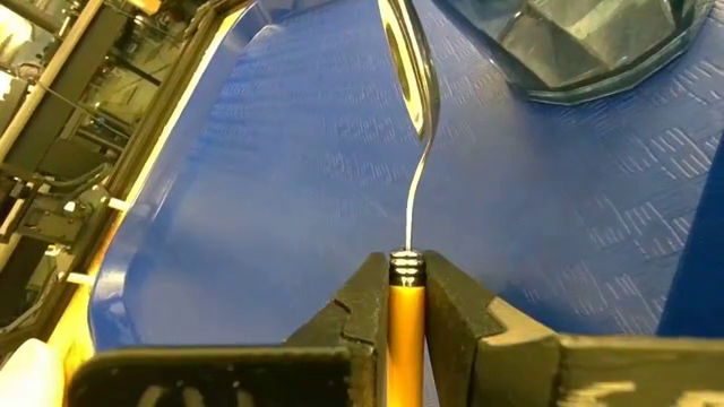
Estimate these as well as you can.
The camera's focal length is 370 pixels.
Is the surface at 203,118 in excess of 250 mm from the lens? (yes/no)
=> yes
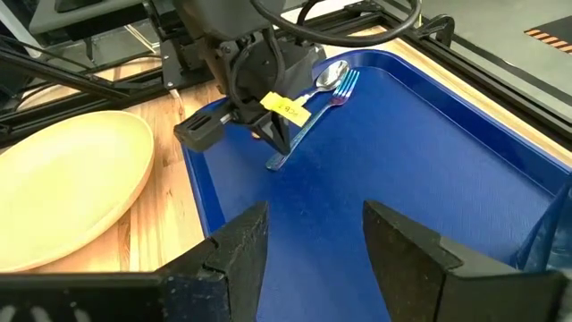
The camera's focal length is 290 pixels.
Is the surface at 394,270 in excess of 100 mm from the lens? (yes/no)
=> no
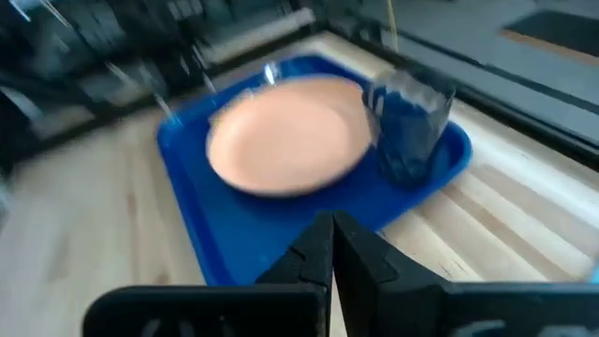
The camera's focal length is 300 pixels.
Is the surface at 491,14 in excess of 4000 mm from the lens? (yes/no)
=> no
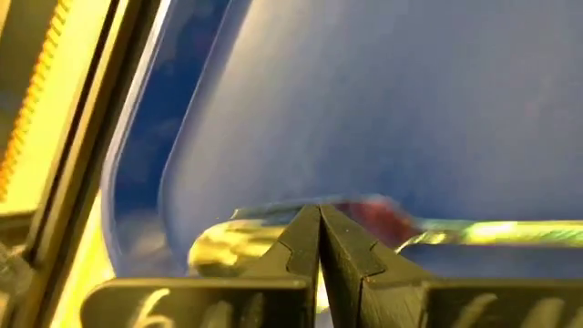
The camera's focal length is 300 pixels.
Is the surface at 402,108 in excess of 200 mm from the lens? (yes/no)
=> no
